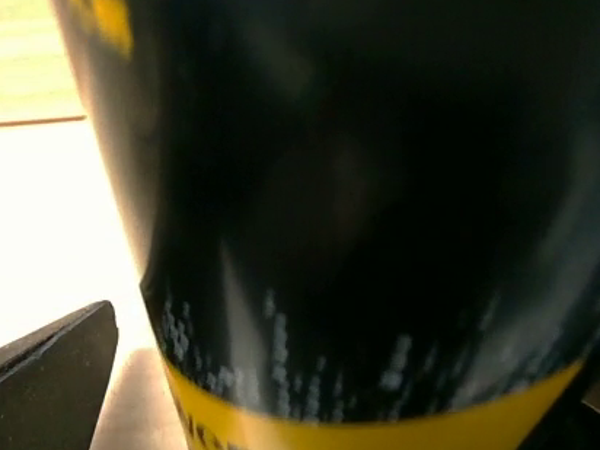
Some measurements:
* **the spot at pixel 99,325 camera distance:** 0.14 m
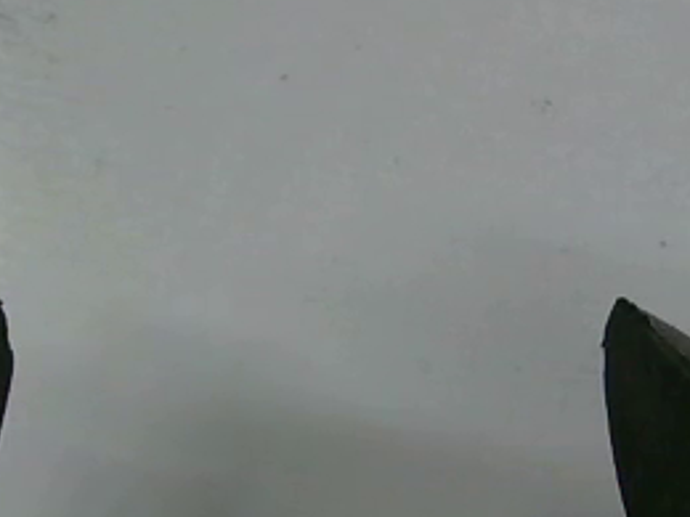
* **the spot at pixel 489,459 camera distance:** 0.22 m
